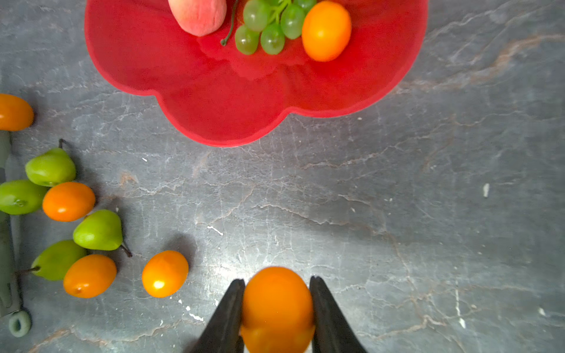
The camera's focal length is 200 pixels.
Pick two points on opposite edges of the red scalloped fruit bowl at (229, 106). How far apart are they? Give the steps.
Real size: about 18.7 cm
Edges: (100, 73), (406, 73)
Size in the image = 406 - 100 = 306 px
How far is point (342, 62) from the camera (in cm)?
14.0
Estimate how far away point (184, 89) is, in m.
0.140
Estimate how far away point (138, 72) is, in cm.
14.2
